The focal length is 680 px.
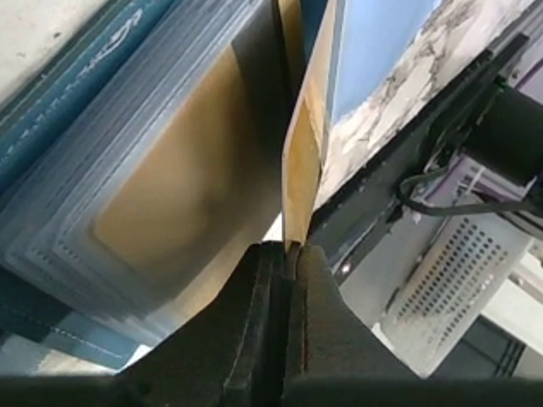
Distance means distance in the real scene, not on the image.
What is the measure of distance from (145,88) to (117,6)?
0.012 metres

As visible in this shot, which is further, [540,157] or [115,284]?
[540,157]

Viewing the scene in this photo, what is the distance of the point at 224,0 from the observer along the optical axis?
0.103 m

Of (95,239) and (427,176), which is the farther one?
(427,176)

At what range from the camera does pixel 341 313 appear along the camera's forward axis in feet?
0.332

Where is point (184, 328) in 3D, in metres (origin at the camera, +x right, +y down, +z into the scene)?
(-0.012, 0.018, 0.096)

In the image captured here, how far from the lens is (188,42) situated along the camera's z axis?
0.102 meters

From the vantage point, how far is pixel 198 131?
11.1 centimetres

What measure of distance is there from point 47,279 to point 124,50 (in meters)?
0.036

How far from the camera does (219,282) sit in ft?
0.537

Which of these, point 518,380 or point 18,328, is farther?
point 18,328

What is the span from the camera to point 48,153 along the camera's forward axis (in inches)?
3.81

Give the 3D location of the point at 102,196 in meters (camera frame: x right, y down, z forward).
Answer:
(-0.024, -0.001, 0.097)

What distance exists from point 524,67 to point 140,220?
1.984 ft

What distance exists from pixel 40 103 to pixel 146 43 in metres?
0.018

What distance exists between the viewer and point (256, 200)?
0.510 feet

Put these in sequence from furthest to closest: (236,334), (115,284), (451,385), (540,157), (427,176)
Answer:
(540,157)
(427,176)
(115,284)
(236,334)
(451,385)

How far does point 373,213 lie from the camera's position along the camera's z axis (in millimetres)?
413

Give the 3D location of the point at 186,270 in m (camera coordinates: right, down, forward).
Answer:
(-0.017, 0.014, 0.141)

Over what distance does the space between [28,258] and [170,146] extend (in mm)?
26

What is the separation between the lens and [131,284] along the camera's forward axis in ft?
0.401

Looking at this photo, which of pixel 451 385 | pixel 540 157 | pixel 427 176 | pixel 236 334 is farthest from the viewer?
pixel 540 157
